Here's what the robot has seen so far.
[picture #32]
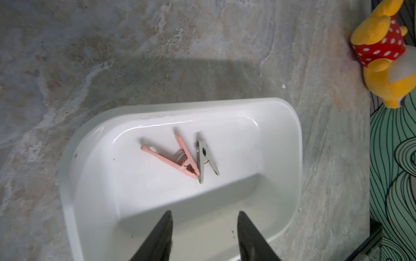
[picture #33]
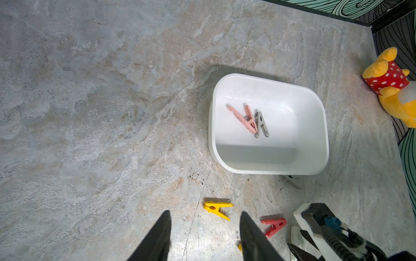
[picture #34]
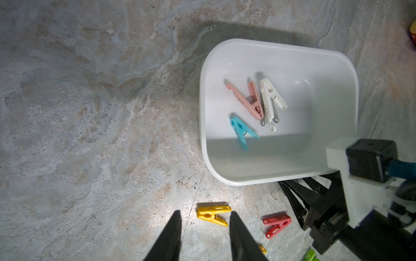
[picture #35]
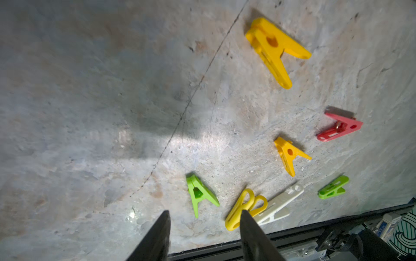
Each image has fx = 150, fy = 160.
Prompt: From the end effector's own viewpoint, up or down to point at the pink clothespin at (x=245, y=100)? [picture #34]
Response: Judging by the wrist camera, the tool tip reaches alignment with the pink clothespin at (x=245, y=100) by moving up.

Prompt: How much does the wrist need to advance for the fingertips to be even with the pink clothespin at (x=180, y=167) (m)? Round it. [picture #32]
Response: Projected onto the approach axis, the distance from the fingertips to the pink clothespin at (x=180, y=167) comes to 0.08 meters.

